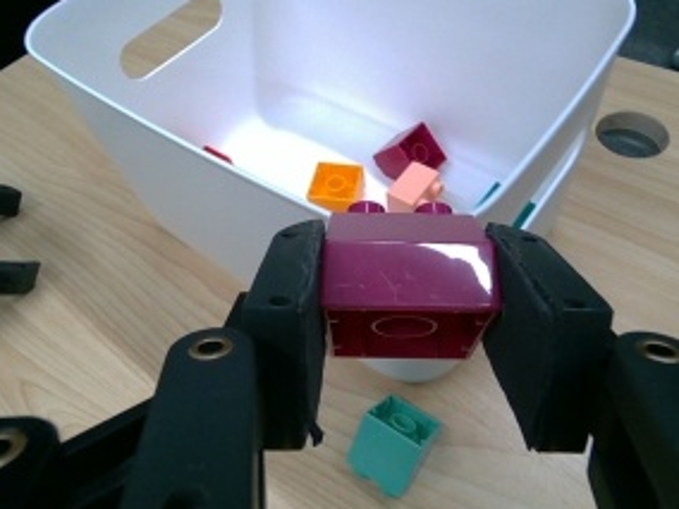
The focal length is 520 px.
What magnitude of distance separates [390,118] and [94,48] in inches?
7.84

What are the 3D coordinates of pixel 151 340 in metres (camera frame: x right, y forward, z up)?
(-0.115, 0.323, -0.053)

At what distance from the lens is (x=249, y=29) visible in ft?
1.232

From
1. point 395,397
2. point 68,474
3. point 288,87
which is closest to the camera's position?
point 68,474

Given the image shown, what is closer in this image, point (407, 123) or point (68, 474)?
point (68, 474)

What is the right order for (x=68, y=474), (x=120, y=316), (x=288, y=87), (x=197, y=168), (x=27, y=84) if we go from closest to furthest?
1. (x=68, y=474)
2. (x=197, y=168)
3. (x=120, y=316)
4. (x=288, y=87)
5. (x=27, y=84)

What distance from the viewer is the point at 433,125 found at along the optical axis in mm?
363

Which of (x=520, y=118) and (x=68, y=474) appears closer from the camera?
(x=68, y=474)

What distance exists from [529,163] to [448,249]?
0.282 ft

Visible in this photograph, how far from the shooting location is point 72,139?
17.67 inches

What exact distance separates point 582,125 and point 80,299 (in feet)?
1.040

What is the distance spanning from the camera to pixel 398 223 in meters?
0.108

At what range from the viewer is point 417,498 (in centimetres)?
25.0

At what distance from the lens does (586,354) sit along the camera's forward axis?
0.247 feet

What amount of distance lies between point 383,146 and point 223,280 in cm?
14.3

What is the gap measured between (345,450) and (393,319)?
0.620 feet

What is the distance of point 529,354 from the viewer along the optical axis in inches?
3.25

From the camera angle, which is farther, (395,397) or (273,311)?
(395,397)

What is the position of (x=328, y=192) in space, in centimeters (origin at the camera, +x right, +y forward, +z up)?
(-0.7, 34.2, 4.1)

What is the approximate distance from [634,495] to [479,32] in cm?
27.7

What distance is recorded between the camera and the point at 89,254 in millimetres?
372

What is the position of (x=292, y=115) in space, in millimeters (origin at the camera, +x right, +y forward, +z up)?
(-37, 415, 111)

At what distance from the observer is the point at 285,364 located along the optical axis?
79 mm
